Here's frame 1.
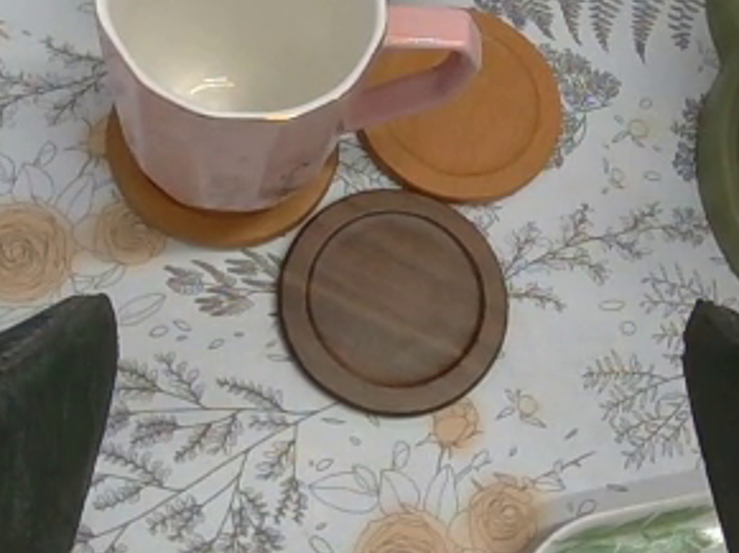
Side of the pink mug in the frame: left.
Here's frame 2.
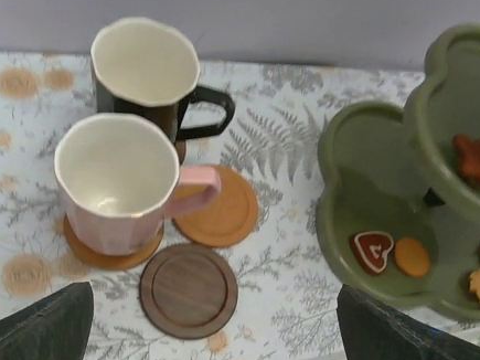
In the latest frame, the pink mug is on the left.
